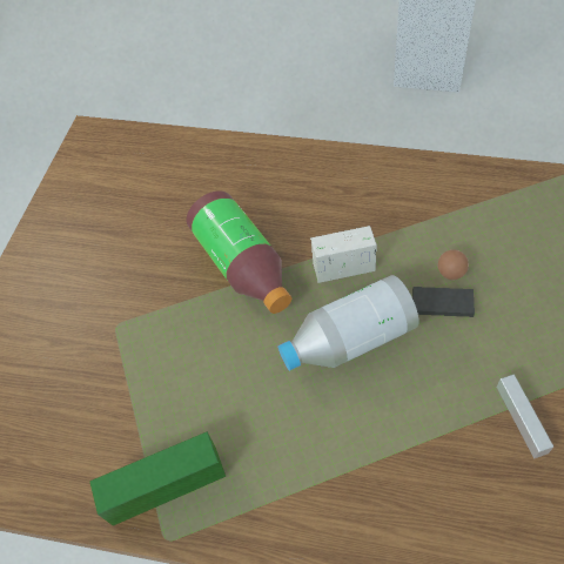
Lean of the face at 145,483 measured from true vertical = 90 deg
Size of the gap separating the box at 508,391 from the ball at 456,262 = 5.4 in
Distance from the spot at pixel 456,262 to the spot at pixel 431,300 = 2.1 in
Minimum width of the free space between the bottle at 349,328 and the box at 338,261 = 1.5 in
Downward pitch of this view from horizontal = 57 deg
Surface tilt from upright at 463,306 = 89 deg
